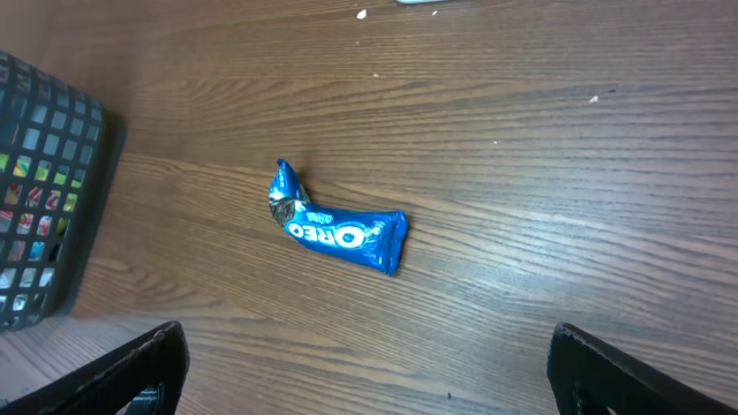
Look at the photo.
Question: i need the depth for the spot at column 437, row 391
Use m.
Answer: Approximately 0.329 m

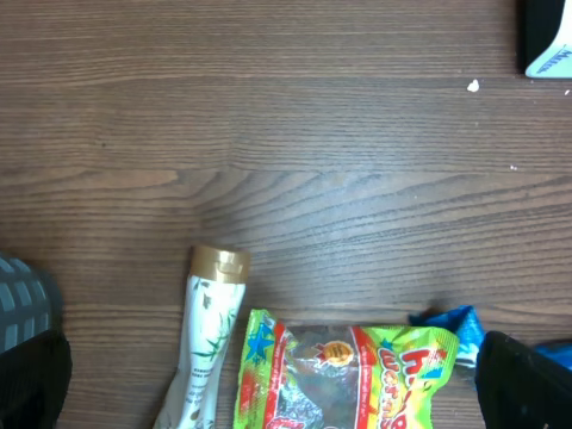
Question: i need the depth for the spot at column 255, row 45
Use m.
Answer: Approximately 0.364 m

